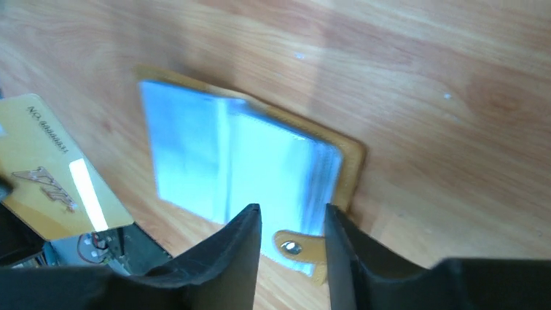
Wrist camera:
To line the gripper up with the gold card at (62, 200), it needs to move 0.114 m to the left.
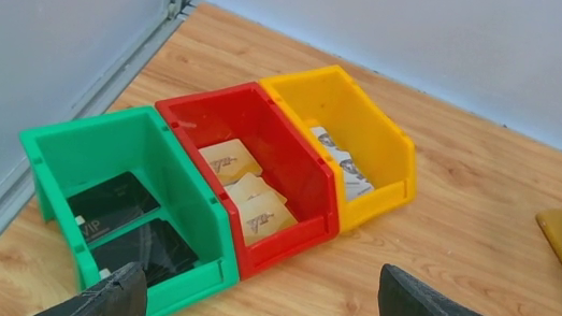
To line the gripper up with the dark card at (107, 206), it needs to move 0.150 m to the left.
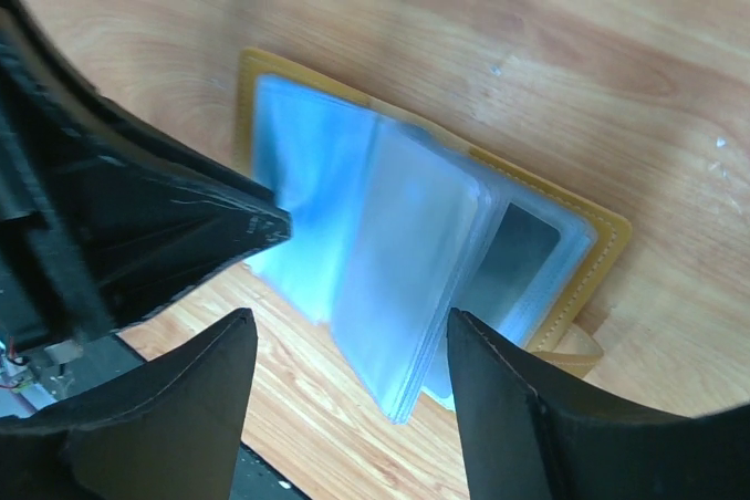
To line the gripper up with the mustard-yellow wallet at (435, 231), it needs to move 0.033 m to the right.
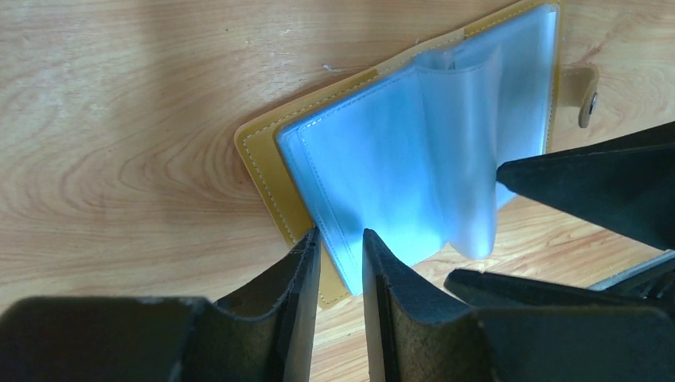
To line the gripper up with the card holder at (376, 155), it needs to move 0.014 m to the right.
